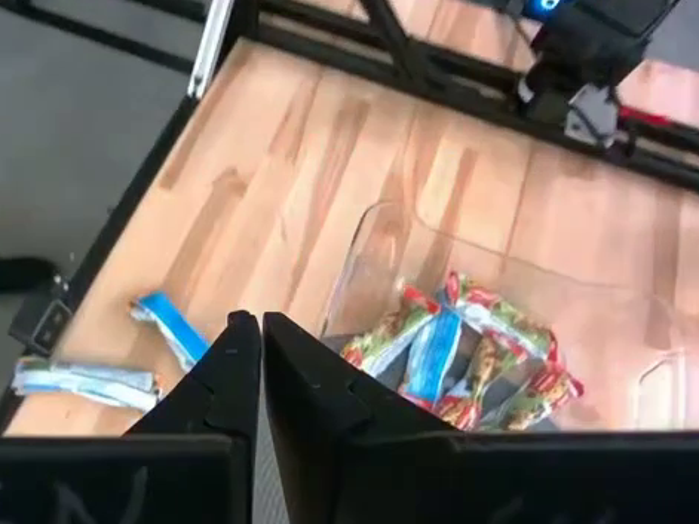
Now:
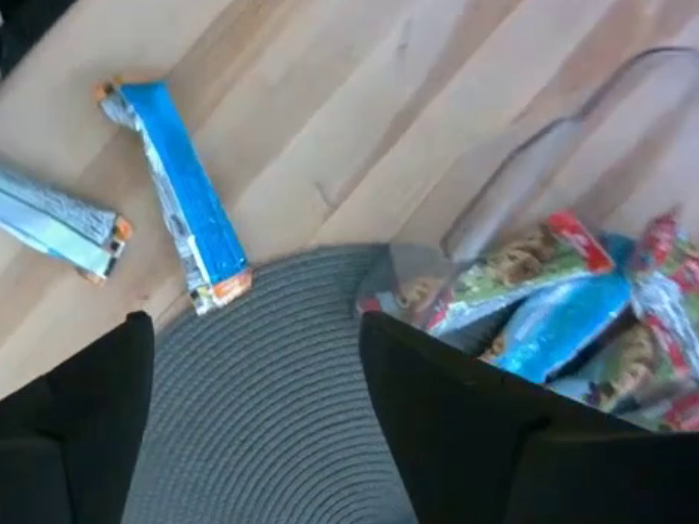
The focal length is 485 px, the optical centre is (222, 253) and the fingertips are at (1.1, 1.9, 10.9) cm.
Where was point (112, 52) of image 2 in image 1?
[127, 285]
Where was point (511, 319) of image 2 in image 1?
[408, 358]
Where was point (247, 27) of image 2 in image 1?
[200, 241]
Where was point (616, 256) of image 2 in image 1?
[441, 301]
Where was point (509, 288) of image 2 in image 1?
[391, 340]
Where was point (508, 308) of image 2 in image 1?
[403, 352]
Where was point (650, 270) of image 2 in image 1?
[455, 301]
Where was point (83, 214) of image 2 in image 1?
[135, 376]
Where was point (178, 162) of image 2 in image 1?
[181, 330]
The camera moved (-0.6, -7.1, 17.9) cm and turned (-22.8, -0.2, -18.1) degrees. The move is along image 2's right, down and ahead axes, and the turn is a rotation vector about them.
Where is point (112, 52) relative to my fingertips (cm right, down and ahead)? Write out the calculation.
Match in image 1: (127, 285)
Lens distortion: small
Corrected for the turn = (127, 285) rotated by (22.8, 0.2, 18.1) degrees = (149, 55)
Shift in x = 149 - 112 = 37 px
Pixels from centre = 149 - 222 = -73 px
Depth = (focal length * move right - pixels from centre * move ahead) / shift = (485 * (-0.6) - (-73) * 17.9) / 37 = (-291 - (-1306.7)) / 37 = 1015.7 / 37 = 27.5 cm
Right of the camera = (x - centre x) * depth / focal length = (112 - 222) * 27.5 / 485 = -6.2 cm
Down from the camera = (y - centre y) * depth / focal length = (52 - 253) * 27.5 / 485 = -11.4 cm
Offset = (right, down, depth) - fingertips = (-6.2, -11.4, 27.5) - (1.1, 1.9, 10.9) = (-7.3, -13.3, 16.6) cm
Between the fingers? no
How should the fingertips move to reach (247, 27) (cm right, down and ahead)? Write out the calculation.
Match in image 1: (200, 241)
Lens distortion: small
Corrected for the turn = (200, 241) rotated by (22.8, 0.2, 18.1) degrees = (238, 31)
Shift in x = 238 - 247 = -9 px, too small to triangulate
Estimated depth: about 27.6 cm
Right of the camera = (x - centre x) * depth / focal length = (247 - 222) * 27.6 / 485 = 1.4 cm
Down from the camera = (y - centre y) * depth / focal length = (27 - 253) * 27.6 / 485 = -12.9 cm
Offset = (right, down, depth) - fingertips = (1.4, -12.9, 27.6) - (1.1, 1.9, 10.9) = (0.3, -14.8, 16.7) cm
Between the fingers? no
